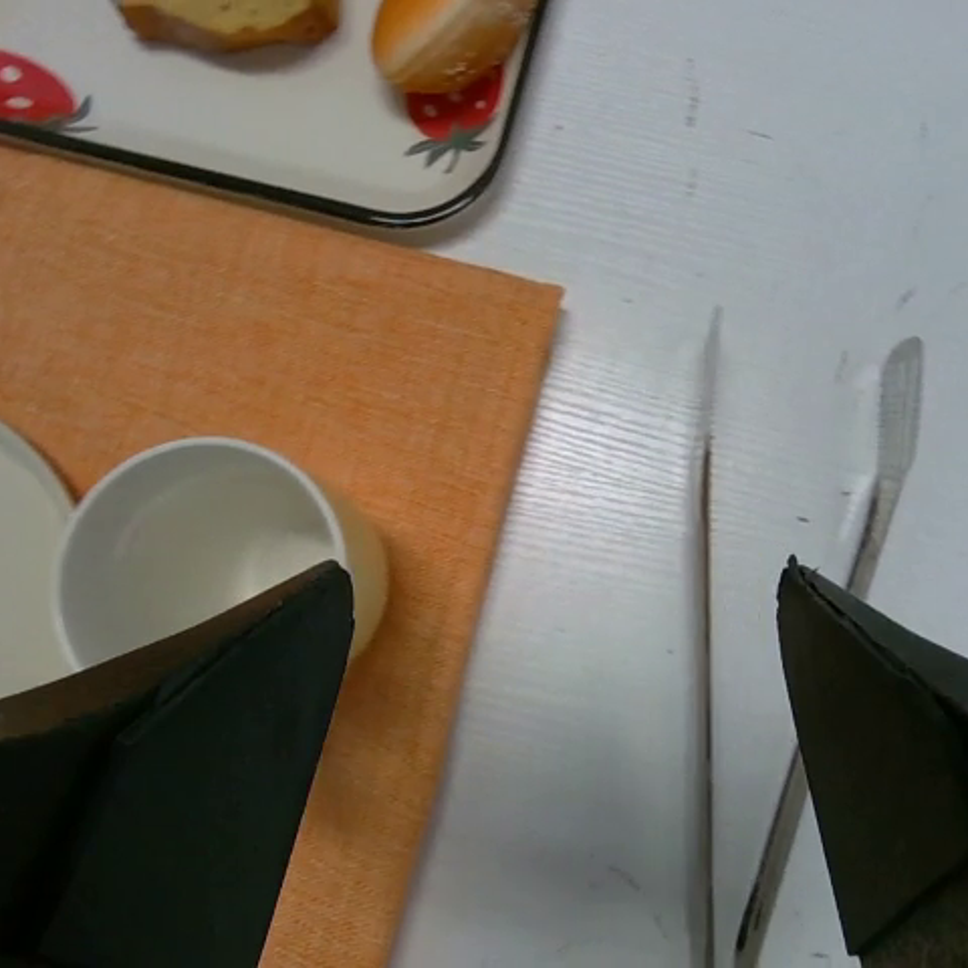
Is the strawberry-print tray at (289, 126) at a distance of less than 37 centimetres from the tips of the gripper fingers?
yes
Is the round bun at a distance of less than 40 centimetres from the tips of the gripper fingers?
yes
